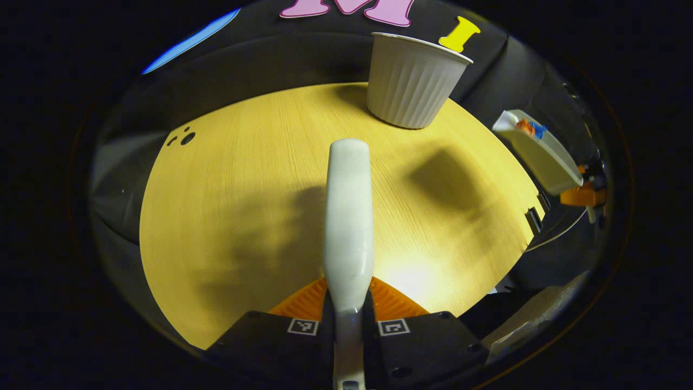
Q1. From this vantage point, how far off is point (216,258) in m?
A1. Measured from the camera, point (216,258) is 0.18 meters away.

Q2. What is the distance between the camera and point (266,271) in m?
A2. The distance from the camera to point (266,271) is 0.19 meters.

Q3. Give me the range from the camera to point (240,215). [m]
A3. The camera sees point (240,215) at a depth of 0.22 meters.

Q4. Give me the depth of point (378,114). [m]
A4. Point (378,114) lies at roughly 0.33 meters from the camera.

